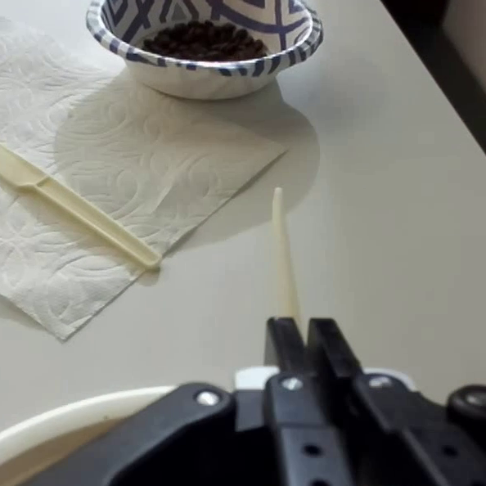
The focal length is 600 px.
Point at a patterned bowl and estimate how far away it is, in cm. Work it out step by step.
Location: (205, 83)
Edge pixels: (108, 49), (316, 49)
Size in the image = 316 − 108 = 208 px
Physical size ≈ 12.4 cm
Distance = focal length × physical size / size in the image = 600 × 12.4 / 208 = 35.8 cm
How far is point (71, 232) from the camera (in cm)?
29.0
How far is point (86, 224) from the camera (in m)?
0.29
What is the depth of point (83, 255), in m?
0.28
